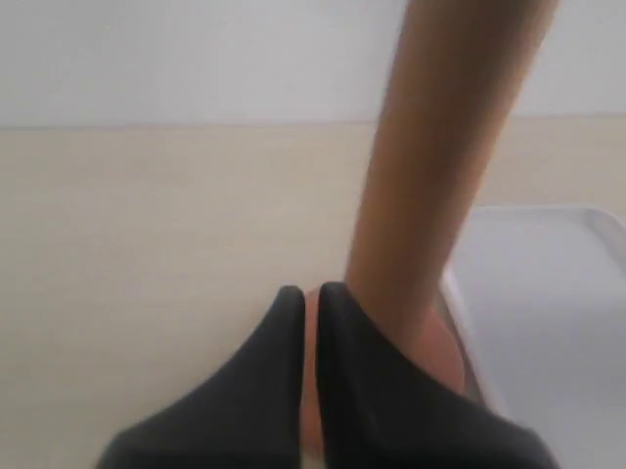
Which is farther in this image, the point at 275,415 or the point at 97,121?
the point at 97,121

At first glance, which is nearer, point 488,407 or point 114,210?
point 488,407

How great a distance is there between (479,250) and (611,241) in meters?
0.123

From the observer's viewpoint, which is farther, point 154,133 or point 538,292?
point 154,133

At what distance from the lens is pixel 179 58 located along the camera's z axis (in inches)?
19.80

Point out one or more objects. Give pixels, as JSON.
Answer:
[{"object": "tube", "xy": [440, 147]}]

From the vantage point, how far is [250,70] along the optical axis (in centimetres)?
52.4

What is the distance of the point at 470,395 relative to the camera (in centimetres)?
31.6

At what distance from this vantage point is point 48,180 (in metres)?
0.482

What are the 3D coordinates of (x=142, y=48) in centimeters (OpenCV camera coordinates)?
(-17.1, -16.6, 49.0)

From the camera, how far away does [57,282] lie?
0.381 m

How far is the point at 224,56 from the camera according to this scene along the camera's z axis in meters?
0.509

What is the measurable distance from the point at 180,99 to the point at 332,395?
0.493 metres

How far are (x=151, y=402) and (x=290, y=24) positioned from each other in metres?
0.374

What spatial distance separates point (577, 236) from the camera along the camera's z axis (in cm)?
44.9

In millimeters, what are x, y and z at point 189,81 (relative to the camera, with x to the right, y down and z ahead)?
(-132, -142, 522)

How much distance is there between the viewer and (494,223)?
455mm

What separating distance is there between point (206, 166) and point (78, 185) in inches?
4.91
